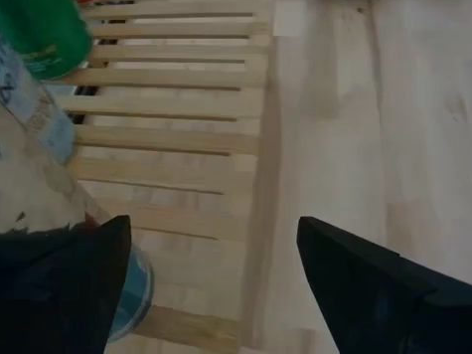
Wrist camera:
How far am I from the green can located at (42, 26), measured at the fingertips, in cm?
The fingertips are 19.1 centimeters from the green can located at (42, 26).

